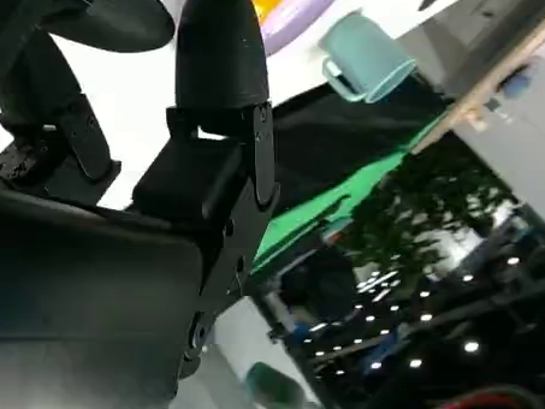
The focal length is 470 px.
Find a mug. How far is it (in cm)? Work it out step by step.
Position in the image: (365, 59)
Endpoints: (329, 30), (391, 92)
Span in the image = √((391 - 329)² + (92 - 30)²) = 88 px
True span ≈ 11.2 cm
Depth = focal length × true span / span in the image = 470 × 11.2 / 88 = 59.8 cm
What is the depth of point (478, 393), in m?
4.579
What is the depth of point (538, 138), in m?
2.296
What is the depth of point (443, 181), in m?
3.861
